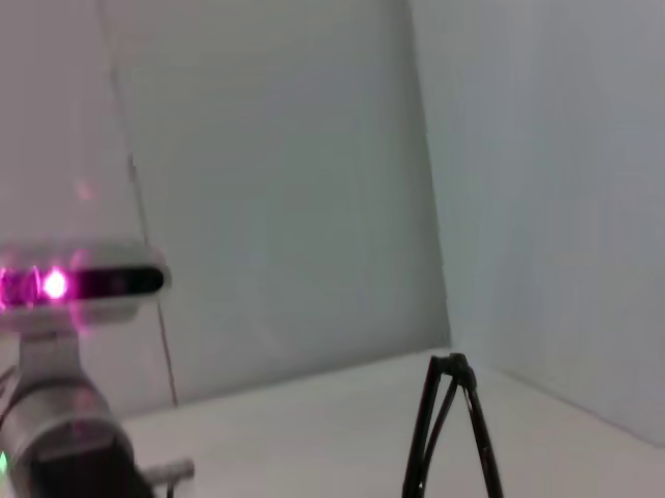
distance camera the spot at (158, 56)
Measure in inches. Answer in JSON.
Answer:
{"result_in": 29.0}
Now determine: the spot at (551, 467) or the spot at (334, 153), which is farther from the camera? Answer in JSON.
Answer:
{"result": "spot at (334, 153)"}
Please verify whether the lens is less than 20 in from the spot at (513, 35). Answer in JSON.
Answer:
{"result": false}
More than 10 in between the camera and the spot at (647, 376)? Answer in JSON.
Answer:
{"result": true}
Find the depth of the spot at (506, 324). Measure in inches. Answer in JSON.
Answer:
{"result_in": 30.1}
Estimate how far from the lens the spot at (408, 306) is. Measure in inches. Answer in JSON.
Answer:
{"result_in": 35.3}
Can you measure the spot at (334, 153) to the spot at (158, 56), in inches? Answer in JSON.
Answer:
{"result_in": 9.6}
